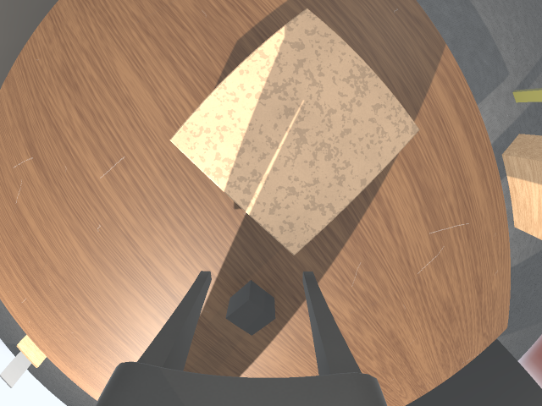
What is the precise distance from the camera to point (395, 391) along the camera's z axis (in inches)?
9.64

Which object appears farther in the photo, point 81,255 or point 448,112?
point 81,255

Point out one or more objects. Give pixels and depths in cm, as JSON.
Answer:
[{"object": "box", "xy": [296, 130], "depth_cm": 11.4}, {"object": "block", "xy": [251, 308], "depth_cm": 16.1}]

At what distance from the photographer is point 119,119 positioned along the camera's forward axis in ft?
0.49

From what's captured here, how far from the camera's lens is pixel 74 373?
24.2 centimetres

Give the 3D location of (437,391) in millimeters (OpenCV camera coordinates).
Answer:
(365, 413, 314)

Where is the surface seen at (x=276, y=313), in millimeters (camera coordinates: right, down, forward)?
(5, 97, 194)

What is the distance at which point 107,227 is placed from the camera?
0.565ft

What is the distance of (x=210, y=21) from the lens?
13.4 centimetres

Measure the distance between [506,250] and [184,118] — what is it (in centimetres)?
37.4

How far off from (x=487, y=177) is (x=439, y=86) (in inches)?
4.12

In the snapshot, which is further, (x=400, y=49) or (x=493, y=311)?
(x=493, y=311)

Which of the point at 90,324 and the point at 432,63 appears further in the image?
the point at 90,324

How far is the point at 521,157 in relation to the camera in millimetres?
746

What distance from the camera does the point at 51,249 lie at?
178 mm

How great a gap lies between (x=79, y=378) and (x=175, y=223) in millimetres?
414

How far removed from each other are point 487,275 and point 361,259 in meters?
0.20

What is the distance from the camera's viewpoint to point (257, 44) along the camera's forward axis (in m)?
0.14
